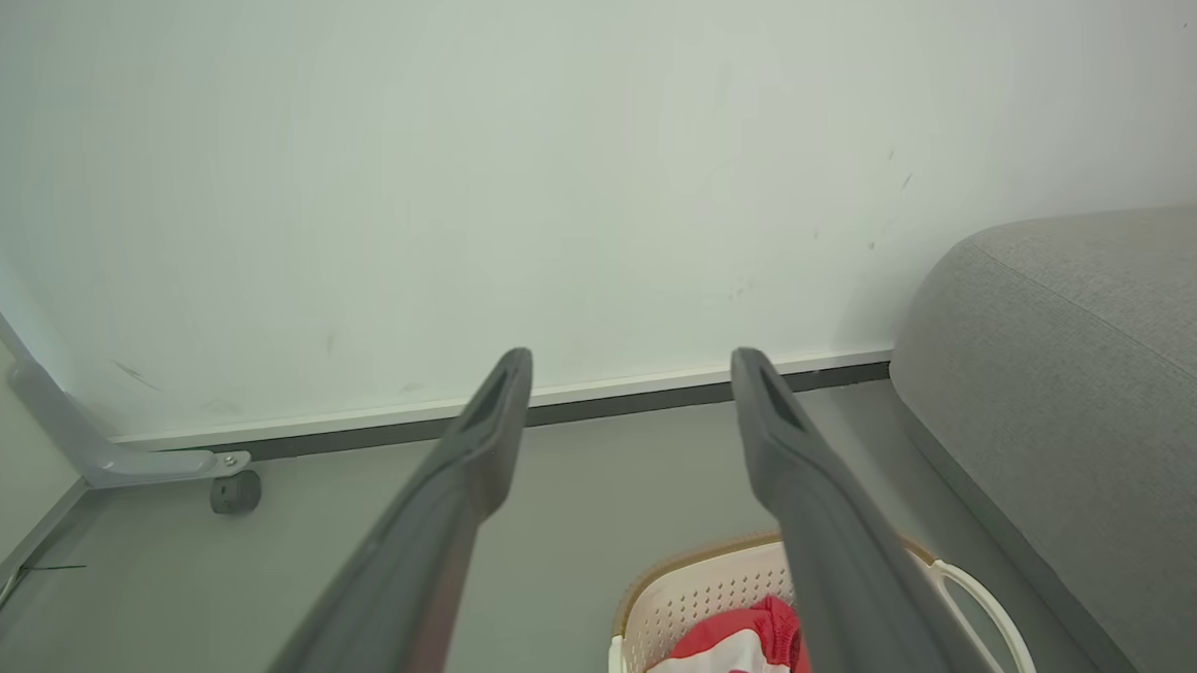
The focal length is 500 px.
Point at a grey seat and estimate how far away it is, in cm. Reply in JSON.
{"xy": [1092, 352], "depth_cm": 41.9}
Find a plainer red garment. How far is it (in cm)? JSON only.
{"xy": [738, 657], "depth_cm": 43.6}
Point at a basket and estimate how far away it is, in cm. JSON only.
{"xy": [716, 579], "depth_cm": 46.0}
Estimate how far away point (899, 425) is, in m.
0.748
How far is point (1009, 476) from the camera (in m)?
0.490
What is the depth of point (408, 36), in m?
0.487
